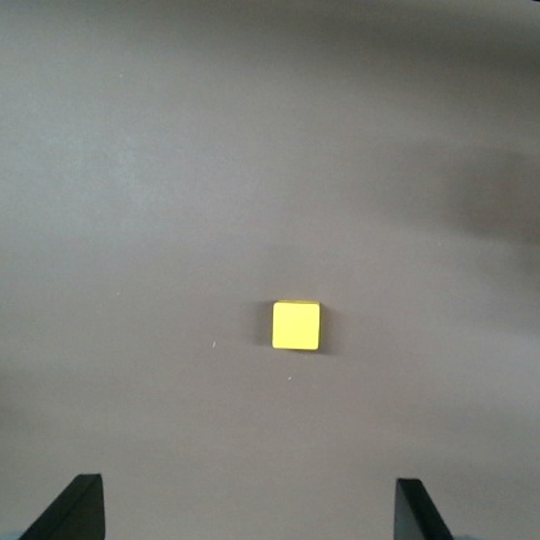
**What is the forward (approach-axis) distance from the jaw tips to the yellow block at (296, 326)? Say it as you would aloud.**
fifteen inches

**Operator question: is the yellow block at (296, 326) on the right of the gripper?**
yep

